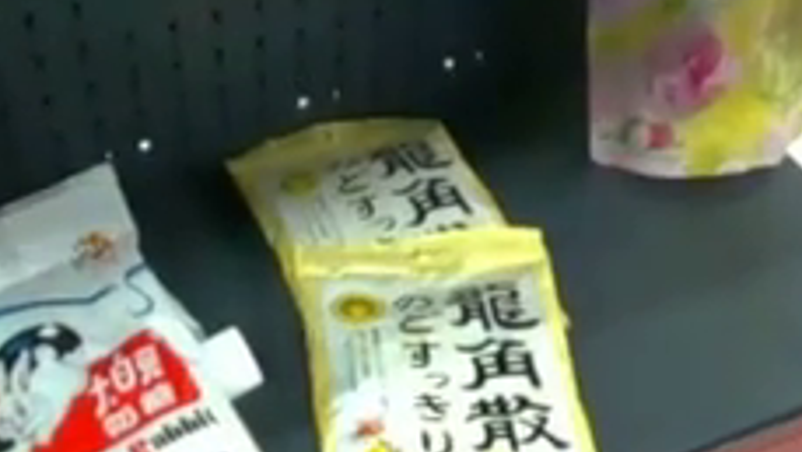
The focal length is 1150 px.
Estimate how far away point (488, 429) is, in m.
0.523
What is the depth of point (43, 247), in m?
0.559
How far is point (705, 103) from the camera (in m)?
0.648
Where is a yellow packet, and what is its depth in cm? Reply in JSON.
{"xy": [450, 415], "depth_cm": 53.0}
